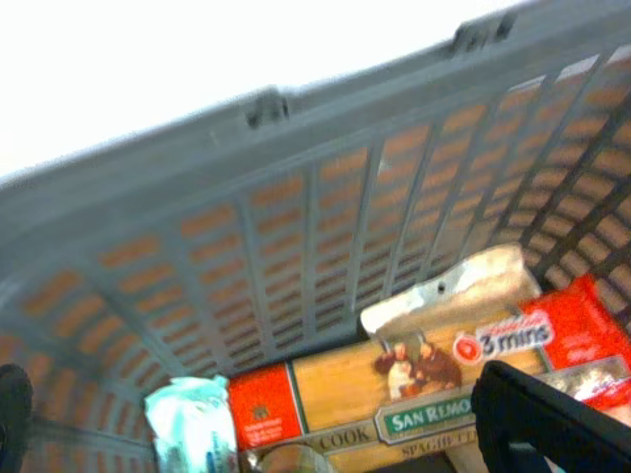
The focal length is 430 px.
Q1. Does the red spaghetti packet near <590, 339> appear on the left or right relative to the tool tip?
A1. The red spaghetti packet near <590, 339>? right.

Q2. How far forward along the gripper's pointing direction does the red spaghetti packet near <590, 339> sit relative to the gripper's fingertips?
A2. Approximately 17.5 cm.

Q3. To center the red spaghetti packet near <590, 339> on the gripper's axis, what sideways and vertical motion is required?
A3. It's 23.8 cm to the right and 13.1 cm down in the gripper's frame.

